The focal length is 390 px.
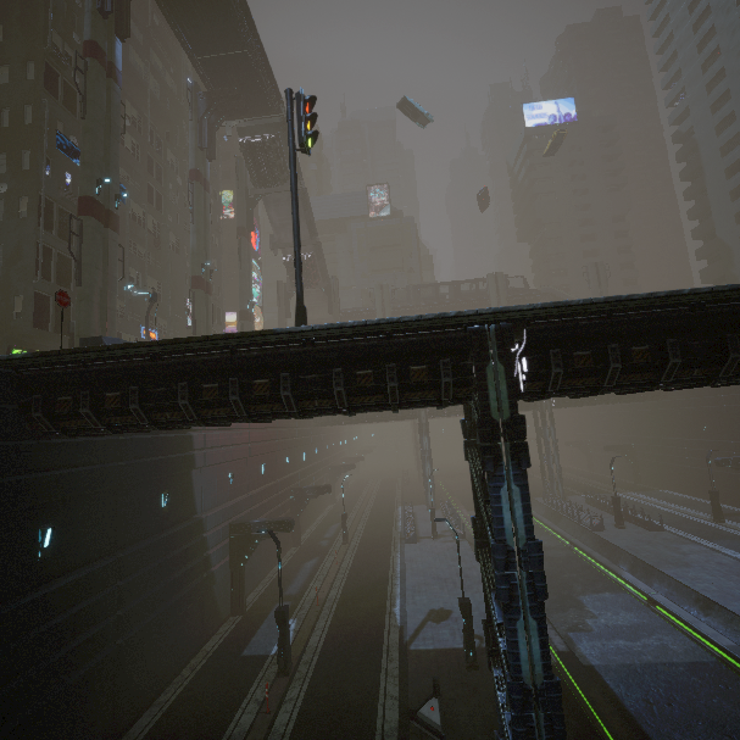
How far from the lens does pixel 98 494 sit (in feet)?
43.2

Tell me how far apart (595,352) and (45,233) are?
2900 cm

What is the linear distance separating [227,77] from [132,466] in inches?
1257

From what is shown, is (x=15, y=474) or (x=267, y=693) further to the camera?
(x=267, y=693)

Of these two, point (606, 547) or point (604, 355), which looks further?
point (606, 547)

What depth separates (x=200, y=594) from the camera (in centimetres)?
1850

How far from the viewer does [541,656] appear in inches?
352

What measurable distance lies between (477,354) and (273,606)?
20219 millimetres

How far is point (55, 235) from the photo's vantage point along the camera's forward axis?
77.4 ft

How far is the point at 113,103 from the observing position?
22.0 m

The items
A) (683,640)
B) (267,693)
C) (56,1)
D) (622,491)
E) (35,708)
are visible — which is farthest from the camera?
(622,491)

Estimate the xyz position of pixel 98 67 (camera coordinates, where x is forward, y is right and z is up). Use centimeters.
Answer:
(2095, -1459, 1625)

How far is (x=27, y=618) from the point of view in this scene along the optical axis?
10.2m

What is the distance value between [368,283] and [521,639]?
209 ft

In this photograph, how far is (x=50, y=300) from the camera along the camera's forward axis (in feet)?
75.8

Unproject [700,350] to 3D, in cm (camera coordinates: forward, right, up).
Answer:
(920, 779, 46)

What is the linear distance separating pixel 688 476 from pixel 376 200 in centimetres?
6623

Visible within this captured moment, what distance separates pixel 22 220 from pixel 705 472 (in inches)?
2285

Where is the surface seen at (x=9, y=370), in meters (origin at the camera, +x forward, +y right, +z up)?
(10.37, -9.60, 0.01)

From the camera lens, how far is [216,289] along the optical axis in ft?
148

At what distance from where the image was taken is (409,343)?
9.53 m

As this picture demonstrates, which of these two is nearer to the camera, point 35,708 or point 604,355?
point 604,355

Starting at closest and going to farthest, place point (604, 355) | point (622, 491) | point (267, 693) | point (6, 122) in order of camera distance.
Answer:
point (604, 355) → point (267, 693) → point (6, 122) → point (622, 491)
